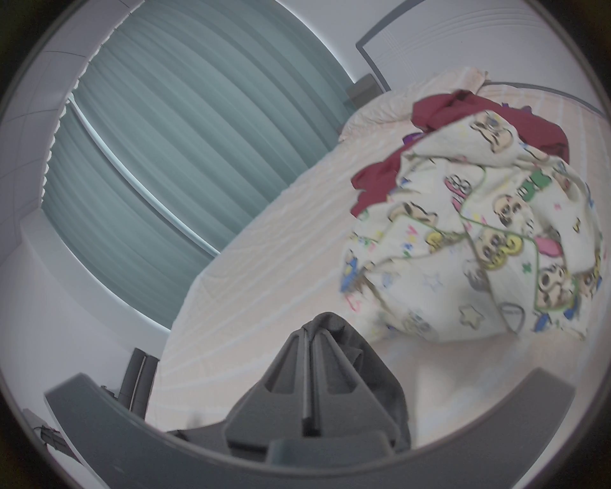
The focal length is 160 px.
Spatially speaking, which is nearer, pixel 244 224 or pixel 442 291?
pixel 442 291

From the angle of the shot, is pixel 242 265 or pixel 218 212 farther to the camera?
pixel 218 212

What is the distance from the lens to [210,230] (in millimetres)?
1294

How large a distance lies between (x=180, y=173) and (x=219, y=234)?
591 millimetres

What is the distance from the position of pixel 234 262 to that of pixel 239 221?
71.9 cm

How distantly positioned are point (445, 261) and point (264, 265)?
430mm

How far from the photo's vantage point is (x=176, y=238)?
1256 mm

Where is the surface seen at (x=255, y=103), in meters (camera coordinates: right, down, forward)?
(-0.351, -0.991, 0.914)

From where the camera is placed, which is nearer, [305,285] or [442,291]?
[442,291]

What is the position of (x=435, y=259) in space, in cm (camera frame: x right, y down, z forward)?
(14.0, 1.5, 14.7)

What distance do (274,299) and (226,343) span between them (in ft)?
0.596

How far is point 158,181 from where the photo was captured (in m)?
0.999

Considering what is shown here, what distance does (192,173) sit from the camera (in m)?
1.050

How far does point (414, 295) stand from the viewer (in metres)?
0.127

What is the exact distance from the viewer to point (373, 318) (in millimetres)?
162

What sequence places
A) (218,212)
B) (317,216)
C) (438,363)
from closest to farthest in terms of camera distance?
1. (438,363)
2. (317,216)
3. (218,212)

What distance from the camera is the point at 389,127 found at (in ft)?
1.630

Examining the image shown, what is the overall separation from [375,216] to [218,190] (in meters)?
1.300

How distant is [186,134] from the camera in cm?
90.1

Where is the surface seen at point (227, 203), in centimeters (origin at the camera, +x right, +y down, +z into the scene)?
(-62.0, -32.7, 122.7)

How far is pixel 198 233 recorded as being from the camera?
4.215 ft

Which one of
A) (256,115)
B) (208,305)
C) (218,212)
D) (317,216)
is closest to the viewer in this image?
(317,216)

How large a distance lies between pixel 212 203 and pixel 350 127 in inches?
44.39
